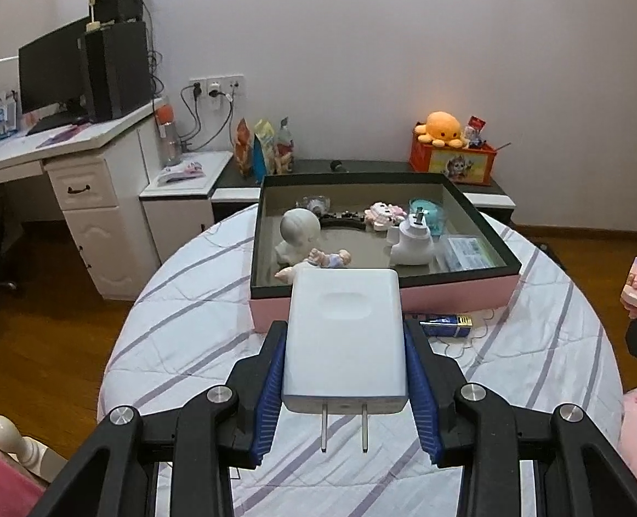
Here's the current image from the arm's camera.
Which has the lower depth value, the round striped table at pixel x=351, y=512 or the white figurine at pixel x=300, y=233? round striped table
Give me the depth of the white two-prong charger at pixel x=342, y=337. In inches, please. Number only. 4.1
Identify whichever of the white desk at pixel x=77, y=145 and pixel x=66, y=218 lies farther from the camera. pixel x=66, y=218
